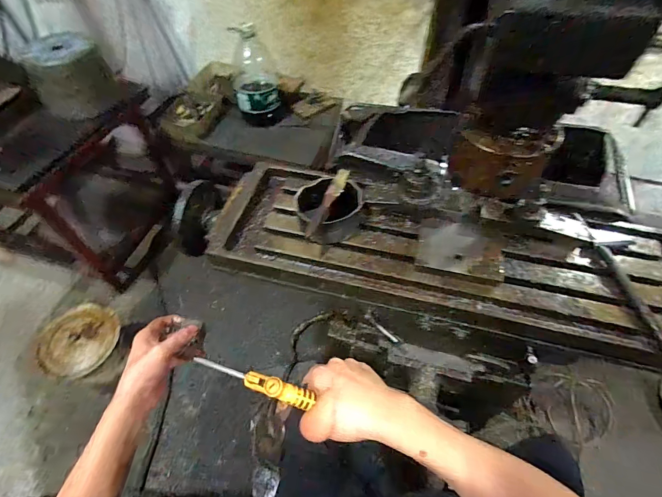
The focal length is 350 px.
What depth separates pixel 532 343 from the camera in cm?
55.6

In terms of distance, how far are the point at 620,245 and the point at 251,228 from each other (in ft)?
2.054

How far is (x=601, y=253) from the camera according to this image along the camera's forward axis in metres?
0.560

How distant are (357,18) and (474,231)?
4.451 feet

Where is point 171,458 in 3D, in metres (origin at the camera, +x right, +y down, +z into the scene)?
(-0.536, 0.703, 1.165)

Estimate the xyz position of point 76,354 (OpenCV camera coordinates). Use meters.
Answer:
(-0.802, 0.335, 1.088)

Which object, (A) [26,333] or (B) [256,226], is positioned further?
(A) [26,333]

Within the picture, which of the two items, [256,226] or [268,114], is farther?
[268,114]

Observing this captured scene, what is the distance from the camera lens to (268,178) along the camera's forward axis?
27.19 inches

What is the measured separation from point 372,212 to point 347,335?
0.918 feet

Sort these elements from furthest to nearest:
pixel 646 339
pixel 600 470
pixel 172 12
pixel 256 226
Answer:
pixel 172 12 > pixel 600 470 > pixel 256 226 > pixel 646 339

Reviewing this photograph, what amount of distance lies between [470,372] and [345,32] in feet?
4.975

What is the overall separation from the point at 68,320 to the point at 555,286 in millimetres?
1402

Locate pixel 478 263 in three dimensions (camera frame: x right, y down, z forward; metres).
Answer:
(0.230, 0.024, 0.551)

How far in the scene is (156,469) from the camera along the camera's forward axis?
1.140 meters

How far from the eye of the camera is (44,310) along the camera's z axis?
1.565 metres

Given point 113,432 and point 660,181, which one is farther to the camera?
point 660,181

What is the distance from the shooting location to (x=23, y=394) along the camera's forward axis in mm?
1275

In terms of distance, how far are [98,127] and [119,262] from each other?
59.9 cm

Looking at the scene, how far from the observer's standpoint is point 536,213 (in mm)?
564

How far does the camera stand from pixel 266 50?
5.053 feet

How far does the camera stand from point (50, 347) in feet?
3.688

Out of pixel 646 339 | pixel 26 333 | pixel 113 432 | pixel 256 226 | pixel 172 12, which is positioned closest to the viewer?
pixel 113 432
